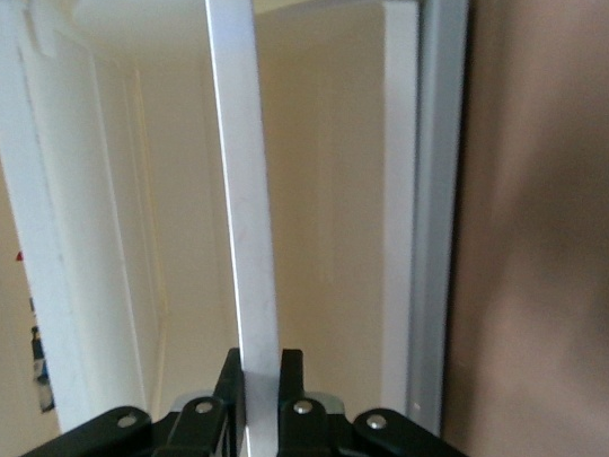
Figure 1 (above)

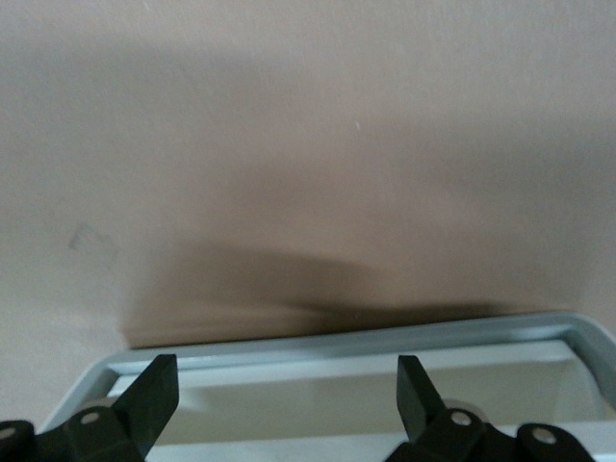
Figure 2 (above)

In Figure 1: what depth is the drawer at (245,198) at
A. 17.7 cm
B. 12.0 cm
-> B
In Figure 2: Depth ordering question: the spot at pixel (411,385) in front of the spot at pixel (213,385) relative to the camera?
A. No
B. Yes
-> B
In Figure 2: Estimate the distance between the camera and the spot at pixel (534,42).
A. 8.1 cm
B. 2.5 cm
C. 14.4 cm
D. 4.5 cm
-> C
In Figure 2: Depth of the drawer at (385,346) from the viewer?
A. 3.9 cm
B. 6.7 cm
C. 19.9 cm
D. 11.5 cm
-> C
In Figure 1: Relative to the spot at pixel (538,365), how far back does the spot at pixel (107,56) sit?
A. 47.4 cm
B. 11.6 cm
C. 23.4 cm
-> B
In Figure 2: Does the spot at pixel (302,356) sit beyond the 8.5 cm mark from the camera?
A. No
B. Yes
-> B
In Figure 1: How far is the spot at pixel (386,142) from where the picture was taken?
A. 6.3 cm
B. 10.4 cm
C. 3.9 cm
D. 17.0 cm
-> D
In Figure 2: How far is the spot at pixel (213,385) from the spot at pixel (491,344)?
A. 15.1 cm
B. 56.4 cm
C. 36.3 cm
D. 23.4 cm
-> A
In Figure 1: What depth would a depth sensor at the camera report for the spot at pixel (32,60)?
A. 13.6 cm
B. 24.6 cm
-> A
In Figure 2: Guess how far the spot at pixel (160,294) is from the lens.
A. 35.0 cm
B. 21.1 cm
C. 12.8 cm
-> B
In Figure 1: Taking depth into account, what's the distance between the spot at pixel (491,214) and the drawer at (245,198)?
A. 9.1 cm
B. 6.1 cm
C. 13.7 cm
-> A
